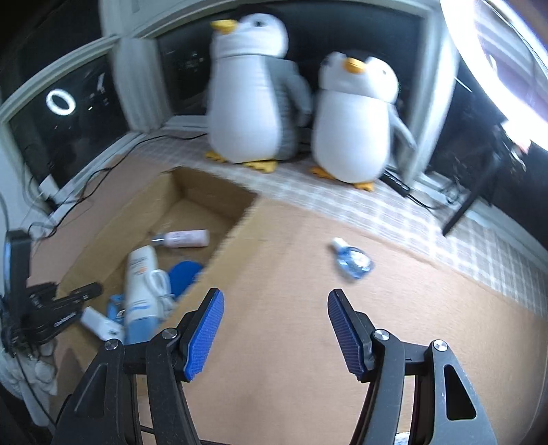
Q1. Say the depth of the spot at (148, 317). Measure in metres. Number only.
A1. 0.170

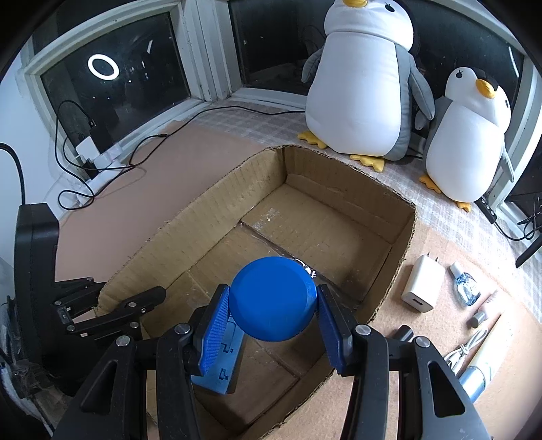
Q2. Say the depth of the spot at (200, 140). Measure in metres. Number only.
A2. 0.367

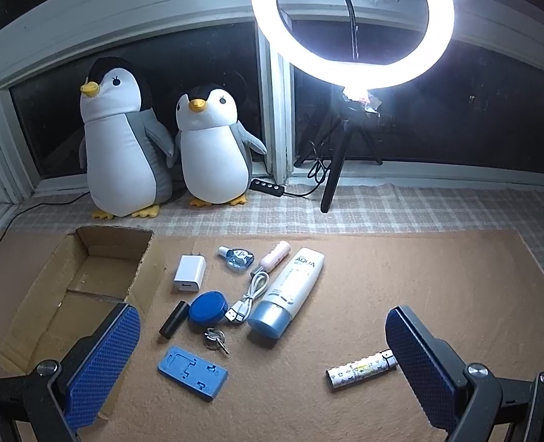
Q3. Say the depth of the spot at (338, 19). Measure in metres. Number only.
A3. 0.399

